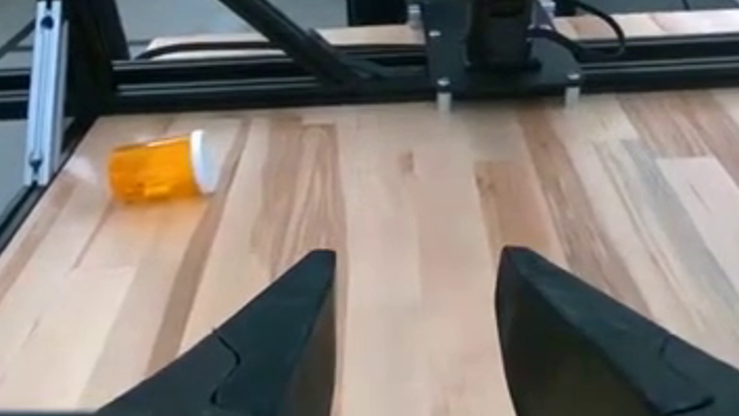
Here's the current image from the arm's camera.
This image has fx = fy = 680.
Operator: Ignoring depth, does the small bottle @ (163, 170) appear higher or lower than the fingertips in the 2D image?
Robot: In the 2D image, the small bottle @ (163, 170) appears higher than the fingertips.
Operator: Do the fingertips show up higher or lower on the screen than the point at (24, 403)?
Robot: In the image, the fingertips appear higher than the point at (24, 403).
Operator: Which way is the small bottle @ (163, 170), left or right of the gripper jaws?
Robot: Left for the small bottle @ (163, 170).
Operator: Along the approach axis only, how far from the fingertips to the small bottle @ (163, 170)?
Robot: Something like 0.347 m.
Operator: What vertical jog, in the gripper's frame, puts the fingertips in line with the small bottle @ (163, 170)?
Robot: It's 0.117 m down in the gripper's frame.
